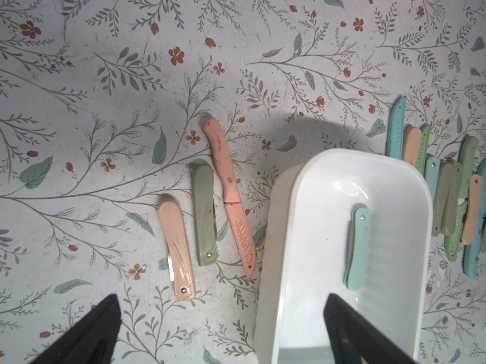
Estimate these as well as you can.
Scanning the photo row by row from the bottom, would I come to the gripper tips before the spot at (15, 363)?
No.

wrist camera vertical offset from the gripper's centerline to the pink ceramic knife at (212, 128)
The gripper's vertical error to the pink ceramic knife, expressed in its own frame, is 3.9 centimetres up.

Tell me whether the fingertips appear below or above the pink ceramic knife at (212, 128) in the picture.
In the picture, the fingertips are below the pink ceramic knife at (212, 128).

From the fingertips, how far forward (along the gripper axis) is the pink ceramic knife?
The axial distance from the jaws to the pink ceramic knife is 15.8 centimetres.

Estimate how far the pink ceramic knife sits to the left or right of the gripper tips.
The TCP must translate sideways to align with the pink ceramic knife, by 0.9 centimetres left.

